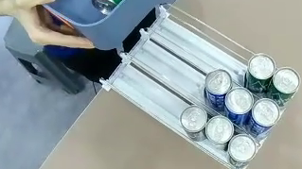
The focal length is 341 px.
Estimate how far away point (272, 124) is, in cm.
59.6
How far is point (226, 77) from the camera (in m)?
0.63
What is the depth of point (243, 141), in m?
0.61
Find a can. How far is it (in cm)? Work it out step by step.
Position in the image: (239, 101)
Edge pixels: (225, 102), (250, 109)
Span in the image = √((250 − 225)² + (109 − 102)²) = 26 px
True span ≈ 4.8 cm
Depth = focal length × true span ÷ span in the image = 341 × 4.8 ÷ 26 = 63.0 cm
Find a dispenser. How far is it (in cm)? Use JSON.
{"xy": [167, 52], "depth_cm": 80.1}
